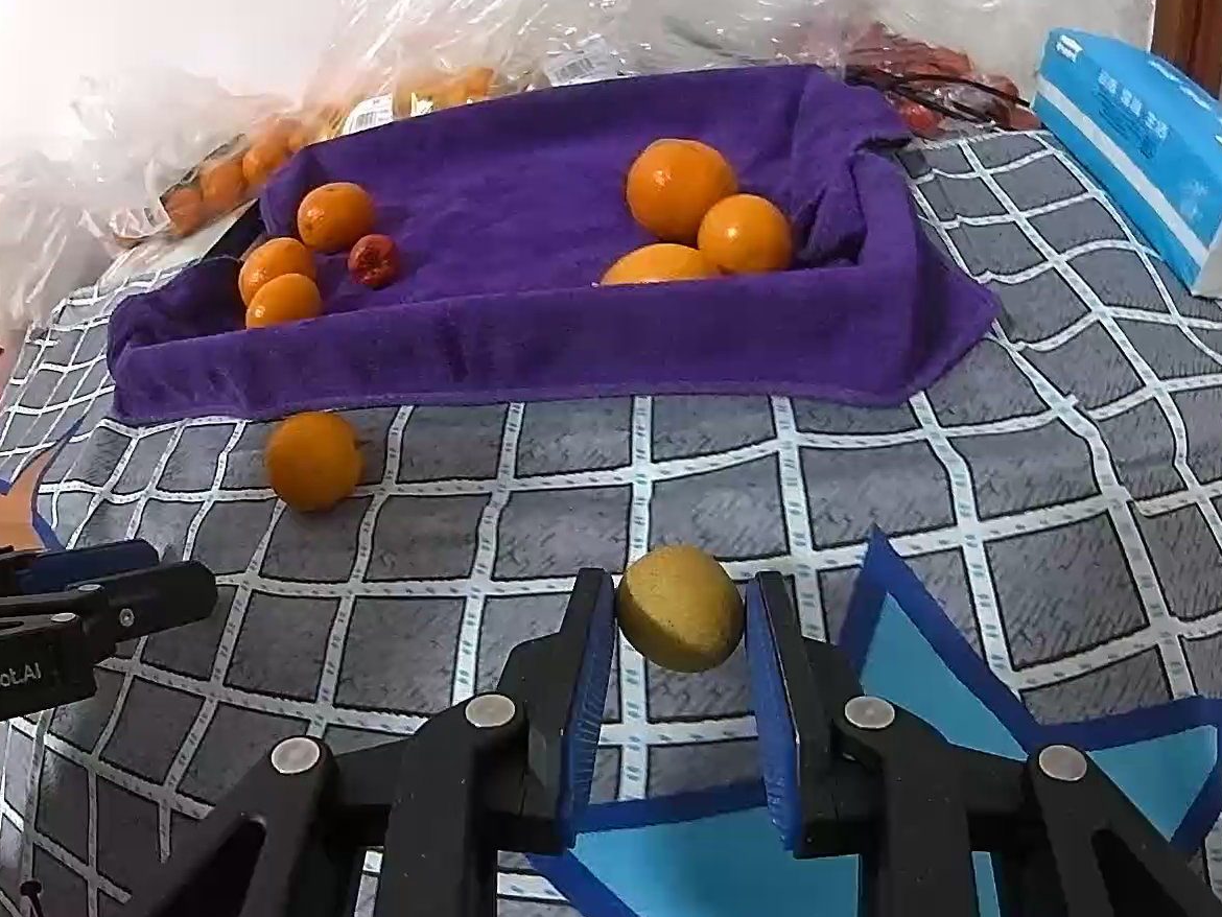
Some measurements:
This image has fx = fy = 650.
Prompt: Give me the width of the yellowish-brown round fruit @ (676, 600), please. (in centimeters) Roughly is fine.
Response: Approximately 2 centimeters.

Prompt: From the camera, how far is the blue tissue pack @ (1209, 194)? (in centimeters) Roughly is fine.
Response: Approximately 17 centimeters.

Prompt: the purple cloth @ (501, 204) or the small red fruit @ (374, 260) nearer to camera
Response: The small red fruit.

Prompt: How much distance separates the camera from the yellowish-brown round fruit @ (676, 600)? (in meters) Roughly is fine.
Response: Approximately 0.11 meters.

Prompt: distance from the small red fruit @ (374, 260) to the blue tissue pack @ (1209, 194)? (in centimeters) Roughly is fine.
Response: Approximately 35 centimeters.

